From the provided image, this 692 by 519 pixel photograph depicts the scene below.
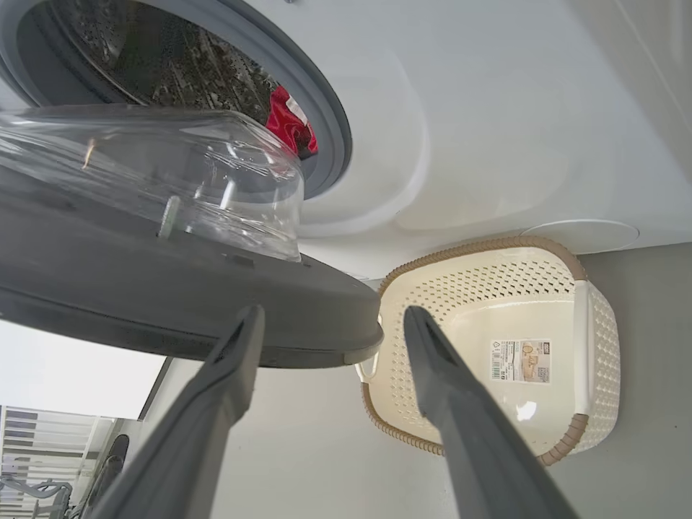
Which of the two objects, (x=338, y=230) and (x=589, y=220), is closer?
(x=589, y=220)

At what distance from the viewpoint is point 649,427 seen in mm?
372

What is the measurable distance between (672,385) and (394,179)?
34.9 cm

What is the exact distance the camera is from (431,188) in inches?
13.21

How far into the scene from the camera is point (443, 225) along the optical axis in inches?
16.03

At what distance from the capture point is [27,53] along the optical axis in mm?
267

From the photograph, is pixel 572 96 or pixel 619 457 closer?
pixel 572 96

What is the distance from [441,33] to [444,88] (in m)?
0.039

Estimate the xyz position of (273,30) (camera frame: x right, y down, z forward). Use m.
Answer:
(-0.046, -0.142, 0.215)

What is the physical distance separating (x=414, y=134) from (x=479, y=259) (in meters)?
0.230

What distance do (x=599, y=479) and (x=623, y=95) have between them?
399 mm

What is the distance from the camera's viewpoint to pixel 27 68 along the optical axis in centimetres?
27.5

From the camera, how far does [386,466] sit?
23.97 inches

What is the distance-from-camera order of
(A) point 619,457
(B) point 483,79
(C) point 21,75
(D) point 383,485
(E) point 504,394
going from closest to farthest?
(B) point 483,79 < (C) point 21,75 < (A) point 619,457 < (E) point 504,394 < (D) point 383,485

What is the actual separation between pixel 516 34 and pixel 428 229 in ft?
0.876

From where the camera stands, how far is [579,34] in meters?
0.166

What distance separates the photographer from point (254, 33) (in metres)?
0.215

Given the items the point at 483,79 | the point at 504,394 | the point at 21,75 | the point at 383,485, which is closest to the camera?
the point at 483,79

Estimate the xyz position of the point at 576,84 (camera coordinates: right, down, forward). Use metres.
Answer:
(0.121, -0.092, 0.192)

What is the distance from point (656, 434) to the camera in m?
0.366

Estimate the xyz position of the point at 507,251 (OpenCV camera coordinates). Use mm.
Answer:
(178, -8, 409)

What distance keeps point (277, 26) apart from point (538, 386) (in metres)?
0.482

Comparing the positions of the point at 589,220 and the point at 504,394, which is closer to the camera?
the point at 589,220
